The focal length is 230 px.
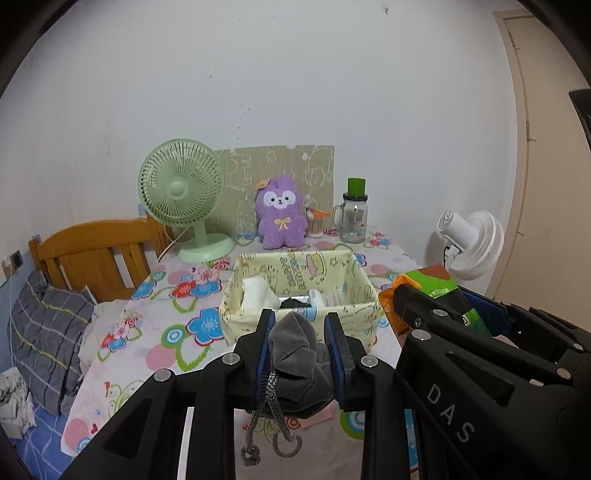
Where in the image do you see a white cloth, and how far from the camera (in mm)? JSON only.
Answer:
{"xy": [256, 293], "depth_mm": 330}

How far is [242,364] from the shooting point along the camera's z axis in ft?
0.249

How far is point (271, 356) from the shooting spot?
9.0cm

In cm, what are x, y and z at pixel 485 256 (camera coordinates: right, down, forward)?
(64.4, -0.3, 58.6)

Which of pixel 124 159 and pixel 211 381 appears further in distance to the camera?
pixel 124 159

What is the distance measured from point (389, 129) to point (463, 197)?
48.3cm

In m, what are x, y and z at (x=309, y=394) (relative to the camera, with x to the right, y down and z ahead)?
(0.005, 0.058, 0.084)

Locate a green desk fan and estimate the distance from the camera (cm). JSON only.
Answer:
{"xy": [183, 192], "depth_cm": 44.3}

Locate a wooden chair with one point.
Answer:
(92, 254)

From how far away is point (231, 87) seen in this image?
0.527 meters

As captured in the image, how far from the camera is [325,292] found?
1.344 ft

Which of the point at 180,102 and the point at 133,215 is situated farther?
the point at 133,215

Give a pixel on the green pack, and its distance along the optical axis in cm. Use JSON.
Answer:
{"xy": [430, 282], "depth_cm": 12.1}

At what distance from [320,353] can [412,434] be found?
216 mm

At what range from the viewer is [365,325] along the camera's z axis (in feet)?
0.875

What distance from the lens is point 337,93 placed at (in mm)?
577

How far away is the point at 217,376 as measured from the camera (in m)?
0.067

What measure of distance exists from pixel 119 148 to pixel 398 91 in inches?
38.91

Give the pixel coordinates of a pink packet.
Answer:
(314, 419)

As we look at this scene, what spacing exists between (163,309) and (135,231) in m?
0.433

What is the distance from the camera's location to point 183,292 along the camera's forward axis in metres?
0.448

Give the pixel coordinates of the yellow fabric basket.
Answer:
[341, 317]

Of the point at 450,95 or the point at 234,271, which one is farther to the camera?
the point at 450,95
